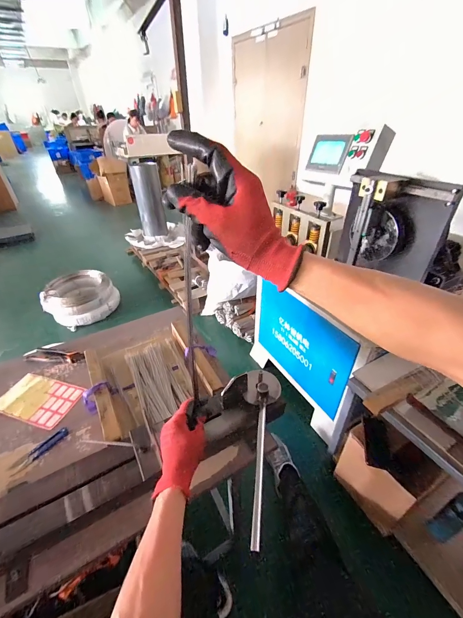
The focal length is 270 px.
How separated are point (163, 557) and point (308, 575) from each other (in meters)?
0.761

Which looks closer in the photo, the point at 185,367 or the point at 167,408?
the point at 167,408

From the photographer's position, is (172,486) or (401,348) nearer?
(401,348)

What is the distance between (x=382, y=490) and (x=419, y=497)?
0.125 meters

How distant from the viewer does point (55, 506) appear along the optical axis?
46.1cm

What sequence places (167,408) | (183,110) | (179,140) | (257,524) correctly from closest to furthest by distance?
(179,140), (257,524), (167,408), (183,110)

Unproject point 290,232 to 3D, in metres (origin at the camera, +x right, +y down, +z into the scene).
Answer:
(0.260, -0.334, 1.199)

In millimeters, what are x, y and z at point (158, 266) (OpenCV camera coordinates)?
(-584, -339, 2172)

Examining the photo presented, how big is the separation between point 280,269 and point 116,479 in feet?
1.553

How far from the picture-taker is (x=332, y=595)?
79.8cm

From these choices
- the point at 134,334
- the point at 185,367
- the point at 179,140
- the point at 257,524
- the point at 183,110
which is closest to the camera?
the point at 179,140

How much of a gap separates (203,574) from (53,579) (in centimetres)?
50.0

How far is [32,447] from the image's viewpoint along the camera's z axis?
58.7 centimetres

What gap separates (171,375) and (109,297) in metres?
1.380

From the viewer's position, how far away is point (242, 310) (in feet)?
5.784

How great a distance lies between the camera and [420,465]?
0.807 meters

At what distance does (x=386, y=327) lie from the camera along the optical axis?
281mm

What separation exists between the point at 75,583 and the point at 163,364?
1.894 feet

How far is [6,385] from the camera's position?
0.709 m

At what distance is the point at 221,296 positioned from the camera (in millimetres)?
1822

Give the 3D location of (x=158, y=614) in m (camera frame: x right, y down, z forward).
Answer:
(-0.081, 0.338, 0.302)

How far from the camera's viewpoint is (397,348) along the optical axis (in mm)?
289

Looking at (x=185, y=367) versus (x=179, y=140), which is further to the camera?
(x=185, y=367)
